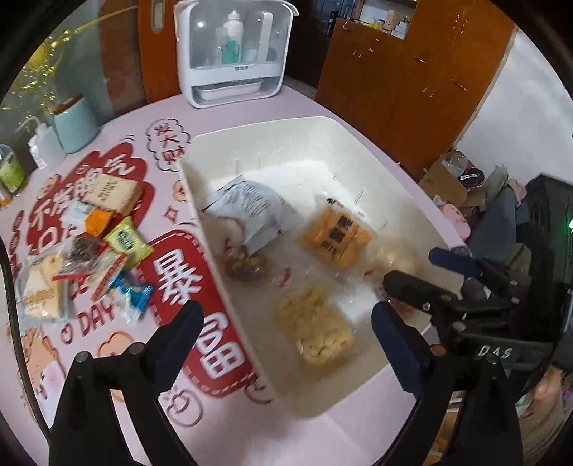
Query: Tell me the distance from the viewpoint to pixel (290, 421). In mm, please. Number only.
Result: 178
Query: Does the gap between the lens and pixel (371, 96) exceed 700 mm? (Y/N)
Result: Y
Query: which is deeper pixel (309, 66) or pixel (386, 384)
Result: pixel (309, 66)
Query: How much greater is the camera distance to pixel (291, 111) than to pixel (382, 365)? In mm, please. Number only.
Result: 329
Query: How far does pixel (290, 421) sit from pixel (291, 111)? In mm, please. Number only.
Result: 592
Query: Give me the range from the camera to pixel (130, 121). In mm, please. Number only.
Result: 393
